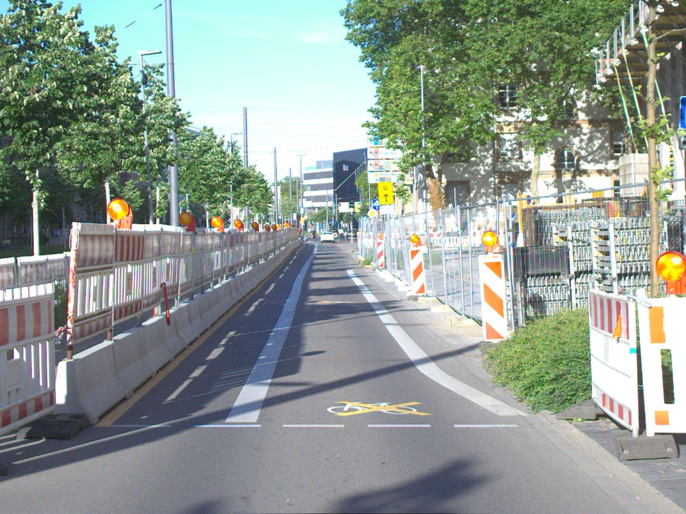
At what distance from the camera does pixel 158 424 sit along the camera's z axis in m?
11.9

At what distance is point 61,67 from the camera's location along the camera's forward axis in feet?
84.8

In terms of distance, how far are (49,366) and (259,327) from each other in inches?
528

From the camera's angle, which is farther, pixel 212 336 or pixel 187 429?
pixel 212 336

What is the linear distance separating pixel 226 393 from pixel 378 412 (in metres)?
2.04

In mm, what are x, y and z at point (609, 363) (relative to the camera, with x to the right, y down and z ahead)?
(2058, 820, 11345)

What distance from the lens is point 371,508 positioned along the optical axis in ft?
27.3

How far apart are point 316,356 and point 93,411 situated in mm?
7293

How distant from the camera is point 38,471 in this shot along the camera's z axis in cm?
957

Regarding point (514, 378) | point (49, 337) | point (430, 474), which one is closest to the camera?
point (430, 474)

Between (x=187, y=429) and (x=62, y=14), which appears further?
(x=62, y=14)

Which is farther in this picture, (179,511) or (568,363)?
(568,363)

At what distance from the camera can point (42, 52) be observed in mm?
26056

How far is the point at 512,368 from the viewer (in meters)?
15.3

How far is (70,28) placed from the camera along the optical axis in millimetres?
25632

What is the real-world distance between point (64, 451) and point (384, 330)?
13.4 metres

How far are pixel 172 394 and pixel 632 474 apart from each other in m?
5.84

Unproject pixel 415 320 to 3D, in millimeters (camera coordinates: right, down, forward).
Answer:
(1321, 1149, 26664)

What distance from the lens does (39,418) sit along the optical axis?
1068 centimetres

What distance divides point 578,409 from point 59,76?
52.8 feet

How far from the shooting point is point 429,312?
2875 cm

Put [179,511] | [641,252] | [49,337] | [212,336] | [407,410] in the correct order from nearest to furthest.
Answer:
[179,511]
[49,337]
[407,410]
[641,252]
[212,336]

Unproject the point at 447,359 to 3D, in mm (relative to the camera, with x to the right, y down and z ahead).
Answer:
(1303, 1270, 18353)
